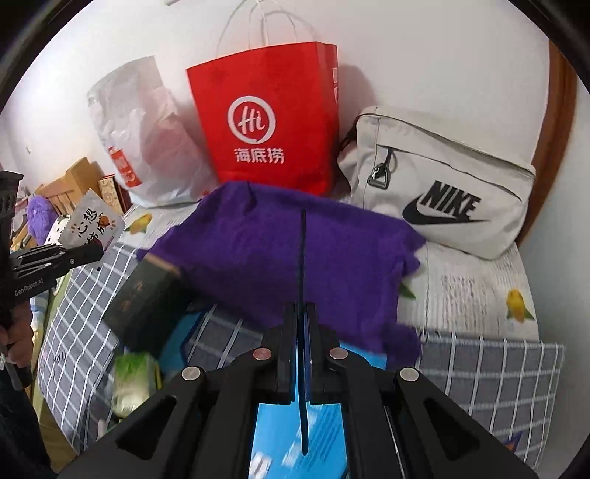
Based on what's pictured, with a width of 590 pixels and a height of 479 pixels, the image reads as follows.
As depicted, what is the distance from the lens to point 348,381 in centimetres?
6.3

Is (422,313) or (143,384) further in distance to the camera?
(422,313)

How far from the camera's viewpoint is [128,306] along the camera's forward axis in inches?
8.32

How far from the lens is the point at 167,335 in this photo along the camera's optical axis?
0.244 metres

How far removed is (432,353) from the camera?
206mm

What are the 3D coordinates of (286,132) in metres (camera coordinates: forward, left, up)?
(0.311, 0.021, 0.179)

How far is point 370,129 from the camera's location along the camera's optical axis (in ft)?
0.975

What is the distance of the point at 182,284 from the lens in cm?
25.5

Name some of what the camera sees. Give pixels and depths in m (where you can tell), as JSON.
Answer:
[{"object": "dark tin", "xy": [144, 306], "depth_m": 0.213}, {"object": "thin black strap", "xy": [303, 265]}, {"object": "wooden headboard", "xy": [70, 184]}, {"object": "green tissue pack", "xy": [135, 376], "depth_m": 0.168}]

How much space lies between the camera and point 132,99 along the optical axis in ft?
0.792

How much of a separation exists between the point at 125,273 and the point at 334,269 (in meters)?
0.354

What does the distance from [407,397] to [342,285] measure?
0.762 feet

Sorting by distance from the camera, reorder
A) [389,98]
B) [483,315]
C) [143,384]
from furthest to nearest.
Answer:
[389,98], [483,315], [143,384]

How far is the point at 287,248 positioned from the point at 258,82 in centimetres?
25.4

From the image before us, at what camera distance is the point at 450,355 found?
0.198m

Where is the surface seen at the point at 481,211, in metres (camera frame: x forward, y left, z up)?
(0.252, -0.268, 0.058)

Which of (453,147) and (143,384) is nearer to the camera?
(143,384)

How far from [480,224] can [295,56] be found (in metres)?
0.355
